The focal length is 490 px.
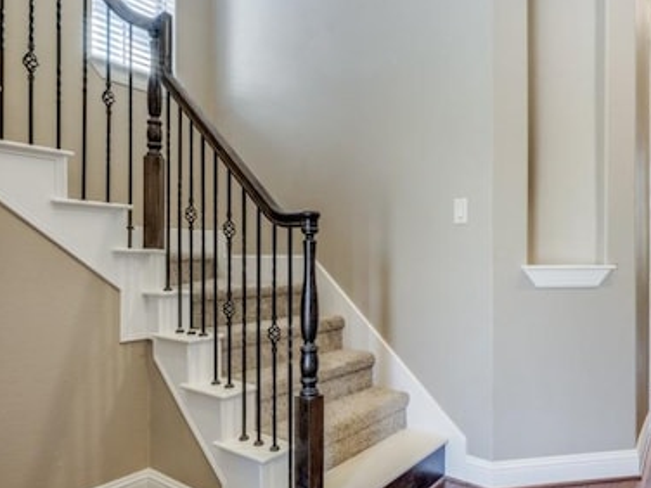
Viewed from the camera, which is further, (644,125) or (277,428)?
(644,125)

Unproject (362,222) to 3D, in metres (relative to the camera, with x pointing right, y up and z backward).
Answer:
(0.23, 0.11, -2.72)

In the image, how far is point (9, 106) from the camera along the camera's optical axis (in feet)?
9.92

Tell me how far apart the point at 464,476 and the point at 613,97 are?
198cm

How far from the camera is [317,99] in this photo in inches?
119

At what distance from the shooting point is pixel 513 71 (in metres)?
2.18

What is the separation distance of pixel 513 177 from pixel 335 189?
1084 mm

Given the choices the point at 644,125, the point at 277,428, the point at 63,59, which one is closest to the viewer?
the point at 277,428

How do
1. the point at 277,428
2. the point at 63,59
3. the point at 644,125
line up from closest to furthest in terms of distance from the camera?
the point at 277,428, the point at 644,125, the point at 63,59

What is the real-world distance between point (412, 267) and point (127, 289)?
51.4 inches

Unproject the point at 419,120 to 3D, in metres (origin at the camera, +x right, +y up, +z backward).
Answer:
(0.50, 0.62, -2.47)

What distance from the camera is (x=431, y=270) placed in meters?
2.38

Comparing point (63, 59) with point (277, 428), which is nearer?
point (277, 428)

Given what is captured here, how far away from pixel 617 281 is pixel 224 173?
2.59 m

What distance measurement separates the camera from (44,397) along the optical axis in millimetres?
2096

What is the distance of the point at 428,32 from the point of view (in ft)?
8.03

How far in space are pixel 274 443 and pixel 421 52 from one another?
1.94 meters

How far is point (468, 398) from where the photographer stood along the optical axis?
87.5 inches

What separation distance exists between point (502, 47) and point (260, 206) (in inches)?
52.3

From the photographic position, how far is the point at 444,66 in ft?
7.77

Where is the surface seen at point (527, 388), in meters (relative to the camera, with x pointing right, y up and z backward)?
(0.96, -0.68, -2.14)

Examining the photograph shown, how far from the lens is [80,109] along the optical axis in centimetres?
326

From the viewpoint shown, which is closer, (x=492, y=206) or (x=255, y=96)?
(x=492, y=206)
